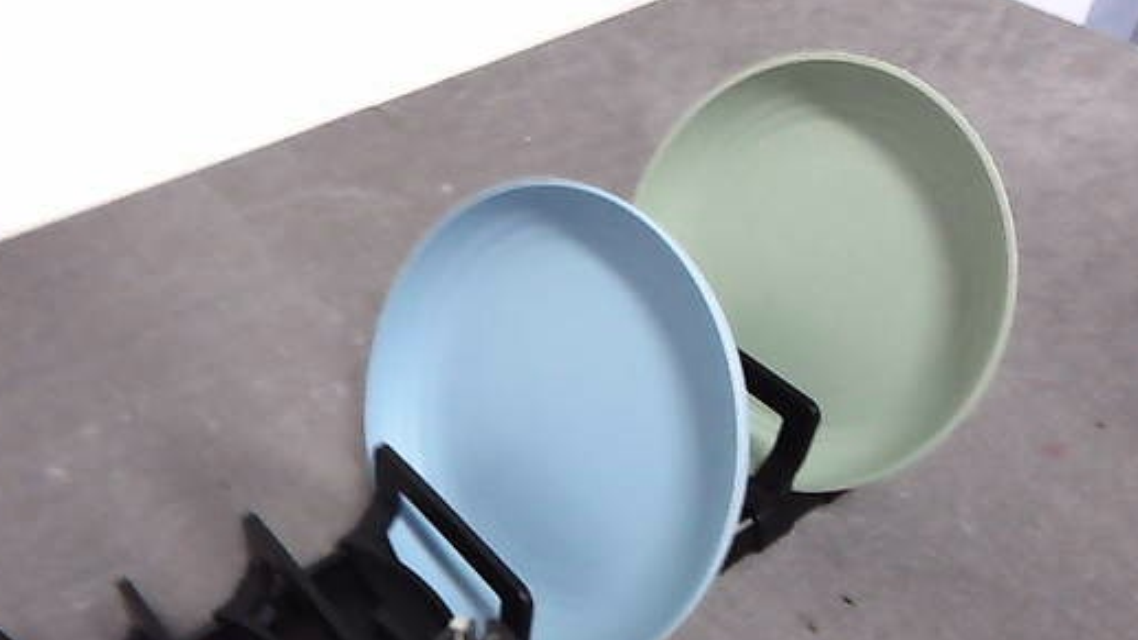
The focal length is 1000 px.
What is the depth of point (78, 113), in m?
0.659
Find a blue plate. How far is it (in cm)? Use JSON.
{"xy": [555, 374], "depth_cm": 41.8}
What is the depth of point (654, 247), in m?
0.359
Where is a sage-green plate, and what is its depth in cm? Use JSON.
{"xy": [828, 192], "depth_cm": 46.7}
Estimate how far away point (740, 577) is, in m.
0.479
